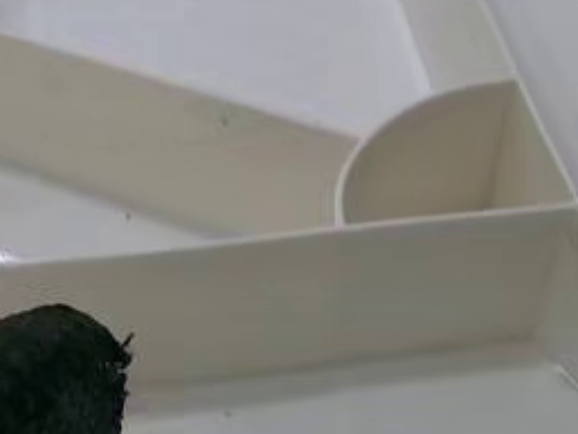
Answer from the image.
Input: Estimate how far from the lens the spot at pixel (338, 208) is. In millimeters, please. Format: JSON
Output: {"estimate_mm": 164}
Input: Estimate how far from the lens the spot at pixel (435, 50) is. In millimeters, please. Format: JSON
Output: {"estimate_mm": 216}
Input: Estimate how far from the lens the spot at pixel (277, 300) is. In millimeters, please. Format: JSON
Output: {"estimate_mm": 155}
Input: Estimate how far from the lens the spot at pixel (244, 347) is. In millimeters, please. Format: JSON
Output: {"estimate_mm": 160}
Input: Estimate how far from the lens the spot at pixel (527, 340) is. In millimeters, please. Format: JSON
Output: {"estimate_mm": 168}
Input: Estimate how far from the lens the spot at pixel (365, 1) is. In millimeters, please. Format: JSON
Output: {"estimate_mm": 239}
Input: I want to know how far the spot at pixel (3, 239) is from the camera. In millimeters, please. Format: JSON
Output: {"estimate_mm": 187}
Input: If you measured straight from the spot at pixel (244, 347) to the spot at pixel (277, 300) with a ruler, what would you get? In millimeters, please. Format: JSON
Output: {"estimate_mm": 12}
